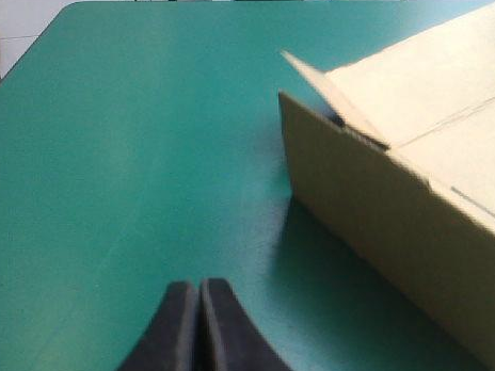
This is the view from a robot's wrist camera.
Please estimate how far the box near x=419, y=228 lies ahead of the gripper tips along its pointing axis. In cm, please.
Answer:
Around 15 cm.
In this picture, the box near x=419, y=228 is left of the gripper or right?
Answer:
Right.
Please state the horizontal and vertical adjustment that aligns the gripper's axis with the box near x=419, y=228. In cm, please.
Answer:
Right 12 cm / down 5 cm.
